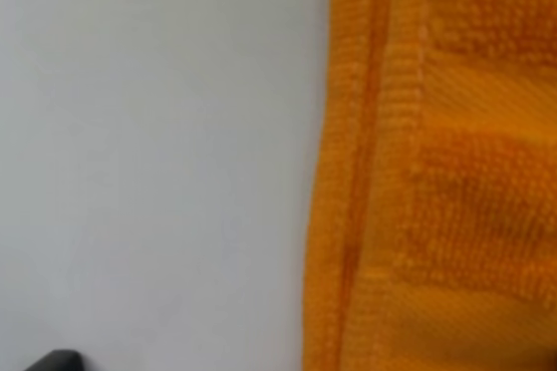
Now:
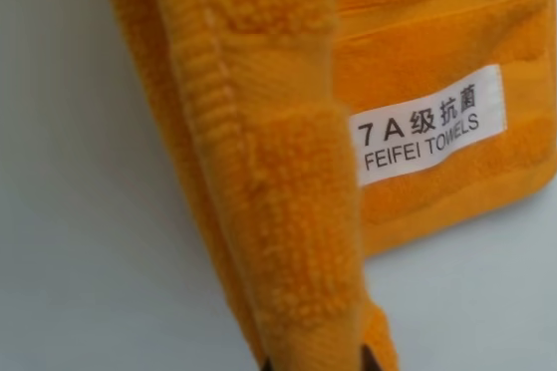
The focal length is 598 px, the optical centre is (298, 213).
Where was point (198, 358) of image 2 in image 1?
out of view
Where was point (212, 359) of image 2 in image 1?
out of view
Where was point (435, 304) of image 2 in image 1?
out of view
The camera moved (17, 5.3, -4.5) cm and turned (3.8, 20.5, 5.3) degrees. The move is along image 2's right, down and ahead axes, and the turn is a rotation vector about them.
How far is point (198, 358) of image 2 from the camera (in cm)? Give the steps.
In image 1: out of view, so can't triangulate
Depth by eye ≈ 25.8 cm
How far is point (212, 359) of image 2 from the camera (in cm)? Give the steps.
In image 1: out of view, so can't triangulate
Depth by eye ≈ 26.1 cm
